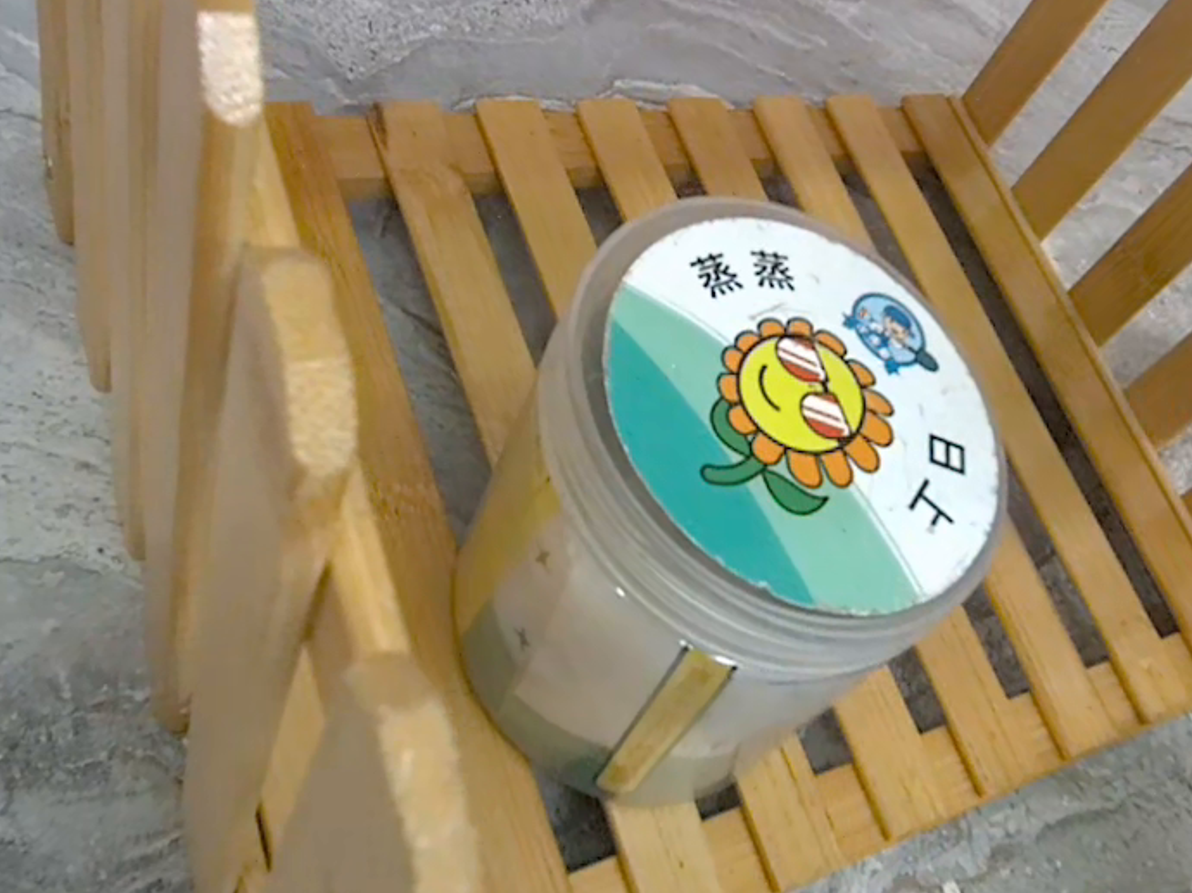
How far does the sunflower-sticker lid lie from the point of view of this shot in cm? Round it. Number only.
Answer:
19
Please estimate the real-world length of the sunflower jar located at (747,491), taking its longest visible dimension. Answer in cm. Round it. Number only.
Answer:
11
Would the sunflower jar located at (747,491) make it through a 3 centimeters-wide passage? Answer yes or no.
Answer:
no
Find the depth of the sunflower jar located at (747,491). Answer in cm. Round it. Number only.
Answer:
18
